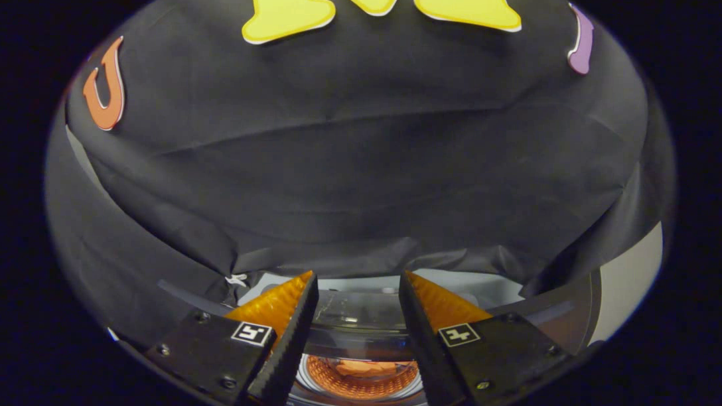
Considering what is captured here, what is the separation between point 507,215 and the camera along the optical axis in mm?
633

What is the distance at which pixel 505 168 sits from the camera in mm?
429

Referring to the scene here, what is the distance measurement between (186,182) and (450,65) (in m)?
0.656

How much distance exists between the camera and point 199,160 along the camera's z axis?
369 mm

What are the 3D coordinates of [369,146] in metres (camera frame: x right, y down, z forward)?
(0.016, -0.114, 0.368)

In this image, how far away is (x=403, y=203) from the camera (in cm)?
54.7

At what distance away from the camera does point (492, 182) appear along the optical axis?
0.475m

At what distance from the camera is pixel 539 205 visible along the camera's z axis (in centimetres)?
57.8

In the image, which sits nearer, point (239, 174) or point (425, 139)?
point (425, 139)

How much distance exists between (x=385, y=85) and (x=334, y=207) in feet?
1.219

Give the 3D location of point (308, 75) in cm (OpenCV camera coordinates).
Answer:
(-7.4, -20.0, 23.7)

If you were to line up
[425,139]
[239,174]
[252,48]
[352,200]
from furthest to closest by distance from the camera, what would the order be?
[352,200] > [239,174] > [425,139] > [252,48]

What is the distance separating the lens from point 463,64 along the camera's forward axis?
0.707 ft

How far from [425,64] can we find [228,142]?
0.371m

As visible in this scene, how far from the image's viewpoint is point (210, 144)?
333 mm

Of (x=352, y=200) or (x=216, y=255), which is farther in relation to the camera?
(x=216, y=255)

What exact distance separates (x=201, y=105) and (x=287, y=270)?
3.250 feet
